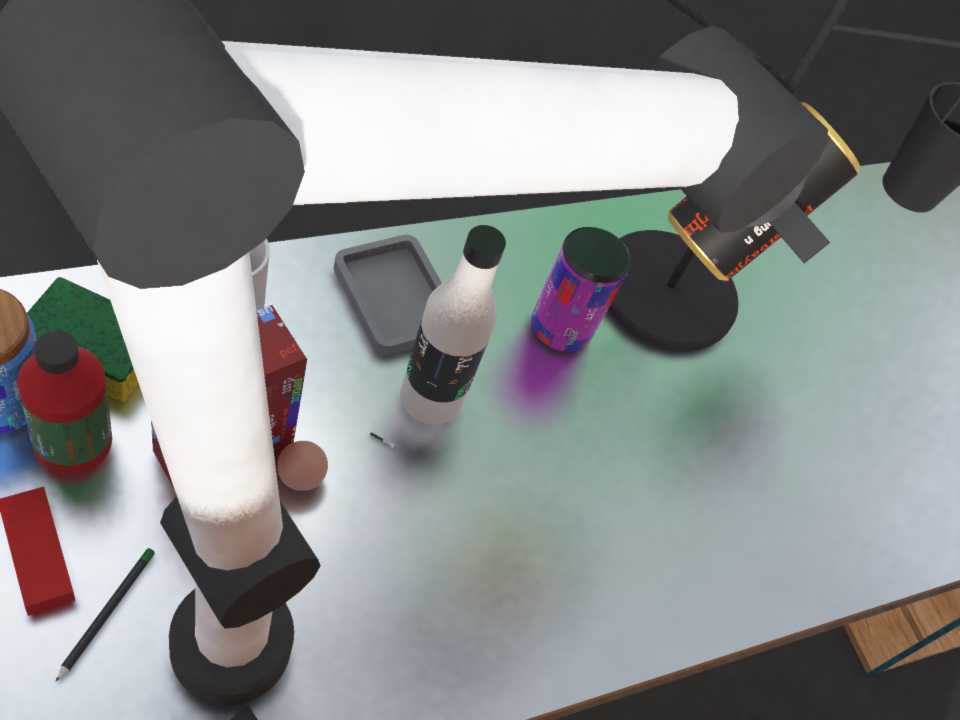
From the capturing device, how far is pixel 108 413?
864 millimetres

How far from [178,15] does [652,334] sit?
0.81 metres

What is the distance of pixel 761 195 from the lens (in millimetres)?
538

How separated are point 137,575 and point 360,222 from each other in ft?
4.62

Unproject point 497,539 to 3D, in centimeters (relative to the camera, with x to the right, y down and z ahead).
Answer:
(1.5, 15.7, 93.5)

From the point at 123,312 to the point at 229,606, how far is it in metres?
0.29

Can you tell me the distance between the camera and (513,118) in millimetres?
409

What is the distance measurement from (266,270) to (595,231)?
304 mm

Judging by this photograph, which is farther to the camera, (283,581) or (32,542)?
(32,542)

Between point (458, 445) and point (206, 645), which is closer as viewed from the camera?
point (206, 645)

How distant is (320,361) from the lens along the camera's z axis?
39.20 inches

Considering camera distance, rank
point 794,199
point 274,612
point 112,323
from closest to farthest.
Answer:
1. point 794,199
2. point 274,612
3. point 112,323

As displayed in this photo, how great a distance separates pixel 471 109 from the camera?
39.5cm

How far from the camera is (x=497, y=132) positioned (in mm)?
405

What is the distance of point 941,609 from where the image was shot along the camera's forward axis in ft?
5.76

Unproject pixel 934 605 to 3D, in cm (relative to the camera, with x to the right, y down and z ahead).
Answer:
(74.9, 40.5, 175.8)

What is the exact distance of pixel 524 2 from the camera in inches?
105.94

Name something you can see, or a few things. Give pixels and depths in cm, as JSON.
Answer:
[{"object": "bottle", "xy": [454, 332], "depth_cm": 86.9}]
